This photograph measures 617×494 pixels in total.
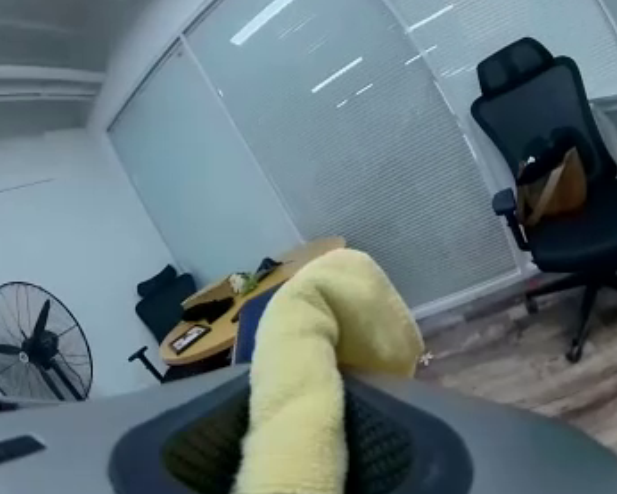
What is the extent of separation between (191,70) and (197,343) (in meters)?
1.60

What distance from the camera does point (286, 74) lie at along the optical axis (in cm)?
128.6

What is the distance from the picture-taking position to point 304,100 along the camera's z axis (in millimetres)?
1313

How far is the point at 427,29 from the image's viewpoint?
3.309 feet

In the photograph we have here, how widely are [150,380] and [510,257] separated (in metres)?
2.45

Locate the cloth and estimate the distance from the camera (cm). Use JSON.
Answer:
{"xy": [302, 395], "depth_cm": 7.9}

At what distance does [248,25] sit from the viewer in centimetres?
123.3

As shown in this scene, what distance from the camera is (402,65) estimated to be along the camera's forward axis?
1.11 metres

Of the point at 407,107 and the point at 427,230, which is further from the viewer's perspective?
the point at 427,230

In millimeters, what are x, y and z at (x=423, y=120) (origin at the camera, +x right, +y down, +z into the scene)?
(565, -610, 1174)

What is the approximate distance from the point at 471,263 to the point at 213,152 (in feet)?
5.48

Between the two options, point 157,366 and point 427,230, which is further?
point 157,366

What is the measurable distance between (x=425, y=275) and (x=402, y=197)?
0.47 metres

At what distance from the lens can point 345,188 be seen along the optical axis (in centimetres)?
141.6

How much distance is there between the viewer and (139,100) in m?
1.61

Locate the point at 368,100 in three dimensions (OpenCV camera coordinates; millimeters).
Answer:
(303, -728, 1220)

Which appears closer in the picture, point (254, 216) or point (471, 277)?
point (471, 277)

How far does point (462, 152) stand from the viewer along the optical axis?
1168mm
